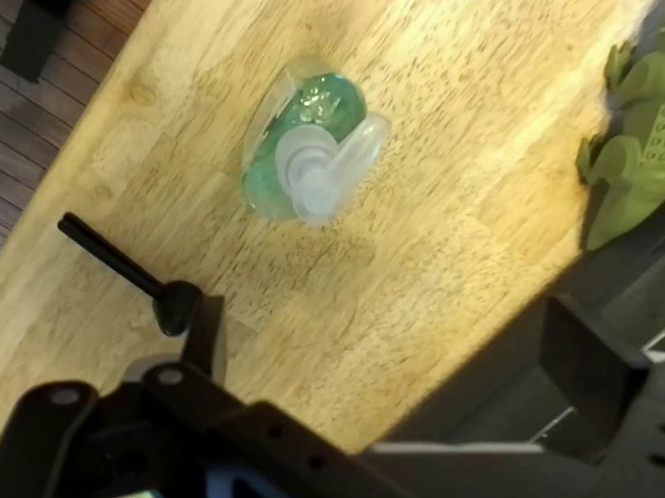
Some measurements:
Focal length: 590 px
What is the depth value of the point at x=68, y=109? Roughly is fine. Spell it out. One hundred nineteen centimetres
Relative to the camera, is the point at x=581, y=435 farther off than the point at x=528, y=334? No
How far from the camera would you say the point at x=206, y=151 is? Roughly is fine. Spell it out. Thirty-six centimetres
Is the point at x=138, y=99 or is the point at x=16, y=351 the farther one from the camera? The point at x=16, y=351
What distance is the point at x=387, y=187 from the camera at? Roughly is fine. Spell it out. Thirty-eight centimetres
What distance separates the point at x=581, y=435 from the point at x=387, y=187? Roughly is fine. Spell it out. Eighteen centimetres
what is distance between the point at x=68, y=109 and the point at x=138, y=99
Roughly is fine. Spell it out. Ninety-eight centimetres
